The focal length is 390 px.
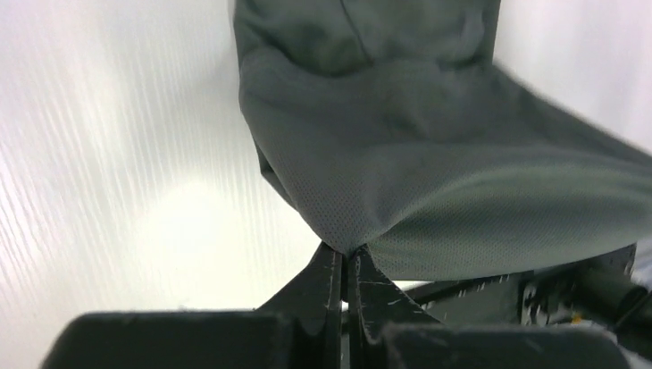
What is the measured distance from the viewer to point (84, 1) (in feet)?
0.711

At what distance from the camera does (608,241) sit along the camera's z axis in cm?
19.0

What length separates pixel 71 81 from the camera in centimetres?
22.3

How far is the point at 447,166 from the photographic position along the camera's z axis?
6.01 inches

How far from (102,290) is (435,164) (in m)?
0.232

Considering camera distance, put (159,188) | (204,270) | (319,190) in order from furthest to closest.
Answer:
(204,270) → (159,188) → (319,190)

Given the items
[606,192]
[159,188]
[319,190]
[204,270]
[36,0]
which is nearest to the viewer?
[319,190]

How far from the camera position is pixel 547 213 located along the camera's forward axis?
0.177 m

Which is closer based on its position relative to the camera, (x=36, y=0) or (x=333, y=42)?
(x=36, y=0)

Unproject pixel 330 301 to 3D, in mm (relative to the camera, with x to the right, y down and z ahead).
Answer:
(1, 26, 84)

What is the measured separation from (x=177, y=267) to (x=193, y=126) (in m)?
0.099

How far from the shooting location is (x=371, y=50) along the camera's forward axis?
274 mm

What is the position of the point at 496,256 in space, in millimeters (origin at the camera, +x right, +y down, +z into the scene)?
(75, 32, 164)

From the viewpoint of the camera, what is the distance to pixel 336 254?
0.119m

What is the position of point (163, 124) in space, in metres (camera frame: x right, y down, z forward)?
(-0.101, -0.037, 0.246)

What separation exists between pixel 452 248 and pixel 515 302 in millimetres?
329

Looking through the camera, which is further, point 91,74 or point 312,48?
point 312,48

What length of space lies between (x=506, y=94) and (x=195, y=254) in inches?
10.13

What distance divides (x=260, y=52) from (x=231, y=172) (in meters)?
0.082

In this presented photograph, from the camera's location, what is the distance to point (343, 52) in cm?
26.6

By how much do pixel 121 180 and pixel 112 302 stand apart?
0.085 metres

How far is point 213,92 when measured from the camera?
25.2cm

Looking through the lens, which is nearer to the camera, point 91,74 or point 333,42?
point 91,74
